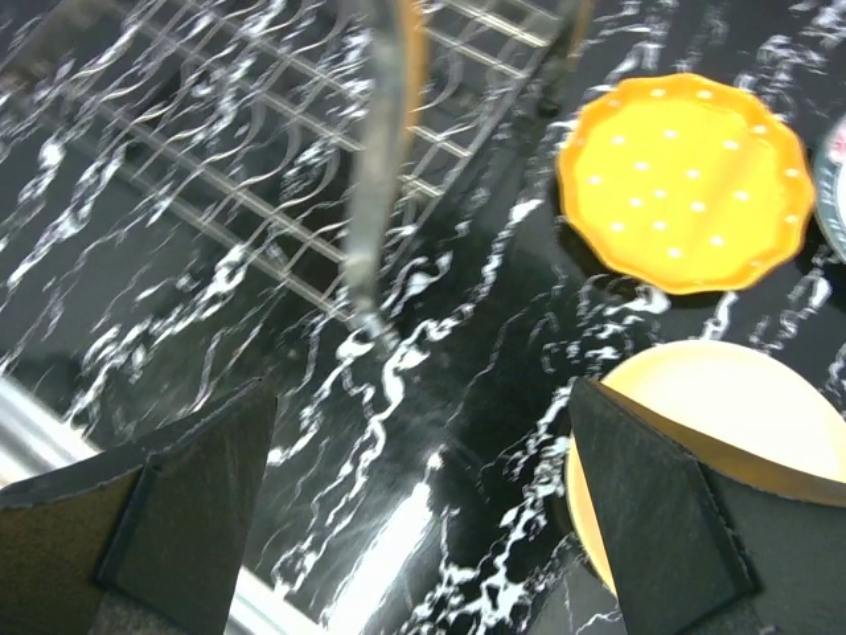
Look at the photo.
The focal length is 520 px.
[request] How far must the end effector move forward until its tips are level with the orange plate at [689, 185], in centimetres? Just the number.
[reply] 27.8
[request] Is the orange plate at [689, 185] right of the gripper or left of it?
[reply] right
